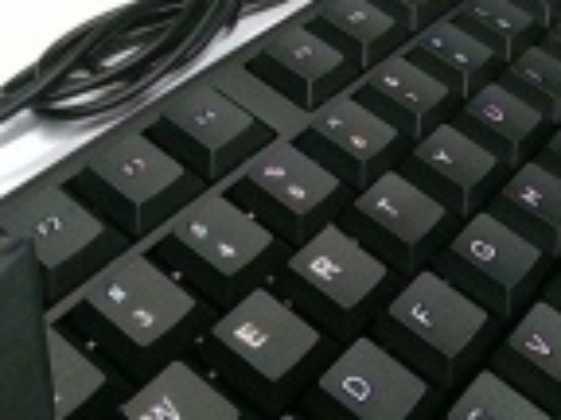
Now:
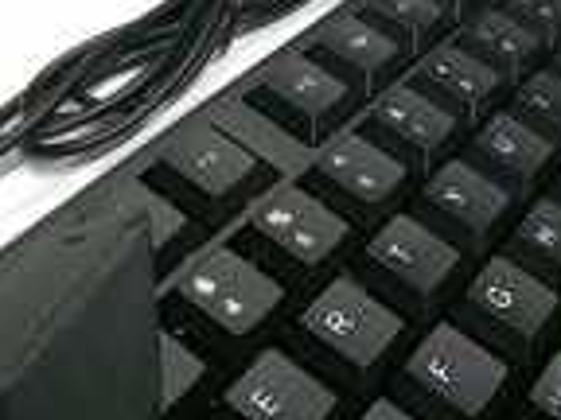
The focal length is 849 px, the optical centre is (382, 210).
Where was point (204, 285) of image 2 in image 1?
[199, 230]
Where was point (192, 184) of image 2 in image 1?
[192, 140]
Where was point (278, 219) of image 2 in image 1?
[272, 173]
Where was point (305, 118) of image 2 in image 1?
[302, 83]
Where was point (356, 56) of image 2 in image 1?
[354, 29]
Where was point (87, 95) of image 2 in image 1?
[96, 64]
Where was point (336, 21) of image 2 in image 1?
out of view
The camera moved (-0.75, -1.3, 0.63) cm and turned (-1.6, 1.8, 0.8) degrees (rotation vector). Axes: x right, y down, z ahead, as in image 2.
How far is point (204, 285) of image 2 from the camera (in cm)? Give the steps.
Match in image 1: (199, 230)
Lens distortion: small
Without the rotation = (199, 230) rotated by (1.6, -1.8, -0.8) degrees = (171, 209)
Parallax in y = 209 - 285 = -76 px
Pixels from centre = 209 - 210 = -1 px
Depth = (focal length · move down - pixels from centre · move ahead) / parallax = (849 · (-1.3) - (-1) · 0.63) / (-76) = (-1103.7 - (-0.63)) / (-76) = -1103.07 / (-76) = 14.5 cm
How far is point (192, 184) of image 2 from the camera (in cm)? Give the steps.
Match in image 1: (192, 140)
Lens distortion: small
Without the rotation = (192, 140) rotated by (1.6, -1.8, -0.8) degrees = (162, 118)
Parallax in y = 118 - 184 = -66 px
Pixels from centre = 118 - 210 = -92 px
Depth = (focal length · move down - pixels from centre · move ahead) / parallax = (849 · (-1.3) - (-92) · 0.63) / (-66) = (-1103.7 - (-57.96)) / (-66) = -1045.74 / (-66) = 15.8 cm
